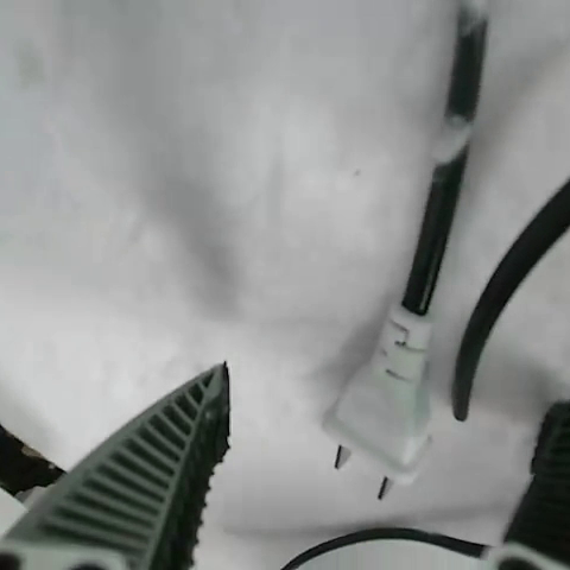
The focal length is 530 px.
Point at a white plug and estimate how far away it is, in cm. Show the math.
Location: (378, 420)
Edges: (354, 377), (428, 422)
Size in pixels = √((428 − 354)² + (422 − 377)²) = 87 px
Real size ≈ 1.9 cm
Depth = focal length × real size ÷ size in pixels = 530 × 1.9 ÷ 87 = 11.6 cm
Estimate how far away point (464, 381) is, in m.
0.107
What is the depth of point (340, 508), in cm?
16.5
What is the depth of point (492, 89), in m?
0.070
